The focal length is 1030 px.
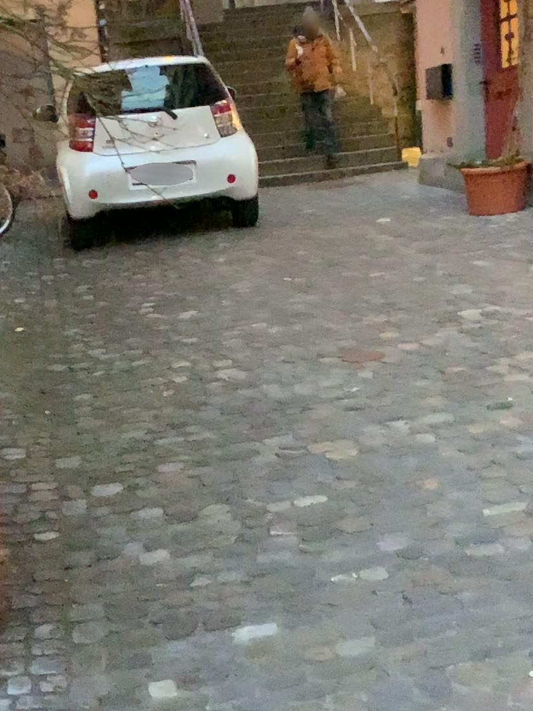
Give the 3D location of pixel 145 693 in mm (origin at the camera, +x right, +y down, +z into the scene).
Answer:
(-275, 767, 2296)

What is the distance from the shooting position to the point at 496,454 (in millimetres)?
3428

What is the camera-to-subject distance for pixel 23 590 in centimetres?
283

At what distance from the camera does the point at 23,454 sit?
3.89m

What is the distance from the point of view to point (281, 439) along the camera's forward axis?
12.4ft

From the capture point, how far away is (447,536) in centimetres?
289

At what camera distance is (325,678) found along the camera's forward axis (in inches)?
89.4

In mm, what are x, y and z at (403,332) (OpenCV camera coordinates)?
(662, -110, 5016)

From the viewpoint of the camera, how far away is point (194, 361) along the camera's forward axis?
16.1ft

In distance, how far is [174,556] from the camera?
297 cm

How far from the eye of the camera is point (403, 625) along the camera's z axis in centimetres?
246

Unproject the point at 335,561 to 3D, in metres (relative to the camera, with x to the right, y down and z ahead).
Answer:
(0.19, 0.57, 2.83)
